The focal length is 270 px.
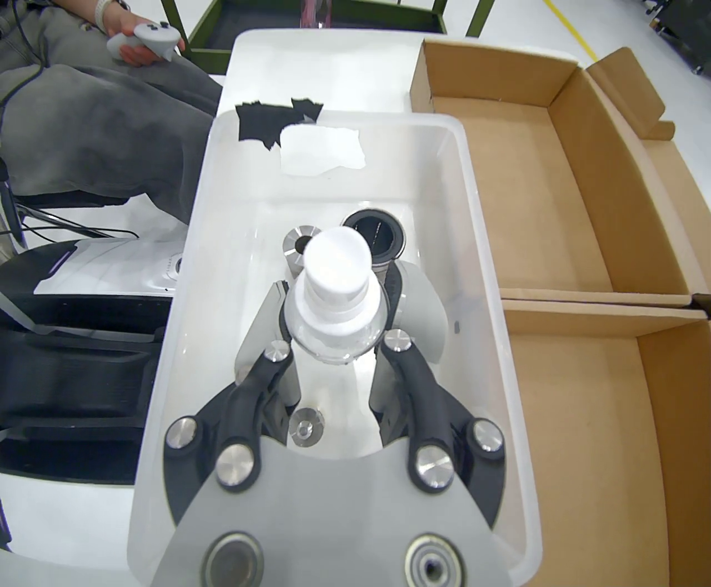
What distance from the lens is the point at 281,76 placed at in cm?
36.5

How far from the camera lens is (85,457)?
0.444 metres

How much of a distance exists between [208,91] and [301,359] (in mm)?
539

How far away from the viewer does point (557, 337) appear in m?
0.245

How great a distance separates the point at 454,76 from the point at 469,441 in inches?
16.64

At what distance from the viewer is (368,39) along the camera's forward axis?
40.1 centimetres

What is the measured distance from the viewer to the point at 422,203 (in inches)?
10.93

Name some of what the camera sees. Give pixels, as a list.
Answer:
- clear bin (477, 222)

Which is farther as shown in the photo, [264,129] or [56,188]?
[56,188]

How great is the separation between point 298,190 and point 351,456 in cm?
25.3

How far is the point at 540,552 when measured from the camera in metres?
0.112

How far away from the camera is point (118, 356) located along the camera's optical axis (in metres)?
0.508

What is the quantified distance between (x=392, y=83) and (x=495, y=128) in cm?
15.8

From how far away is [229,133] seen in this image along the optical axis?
0.208 meters

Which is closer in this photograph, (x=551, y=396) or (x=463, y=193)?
(x=463, y=193)

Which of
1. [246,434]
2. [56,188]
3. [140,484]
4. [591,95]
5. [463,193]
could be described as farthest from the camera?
[56,188]

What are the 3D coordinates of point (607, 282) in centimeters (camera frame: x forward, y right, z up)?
(26.7, 28.3, 0.1)

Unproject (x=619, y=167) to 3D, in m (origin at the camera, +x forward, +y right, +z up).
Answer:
(0.261, 0.297, 0.126)
